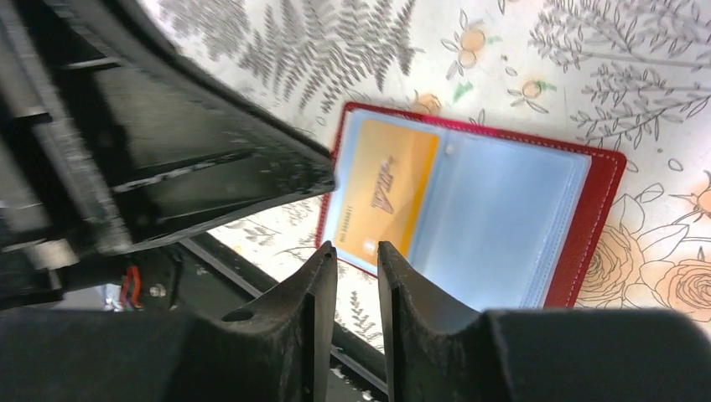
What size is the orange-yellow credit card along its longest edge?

Roughly 8.7 centimetres.

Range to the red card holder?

Close to 16.4 centimetres.

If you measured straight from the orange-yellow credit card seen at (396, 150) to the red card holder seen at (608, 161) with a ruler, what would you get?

Close to 10.7 centimetres.

